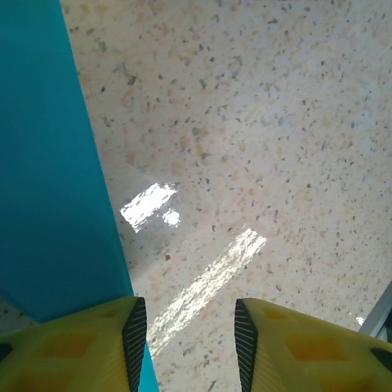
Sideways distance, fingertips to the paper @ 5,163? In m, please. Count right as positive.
-0.044
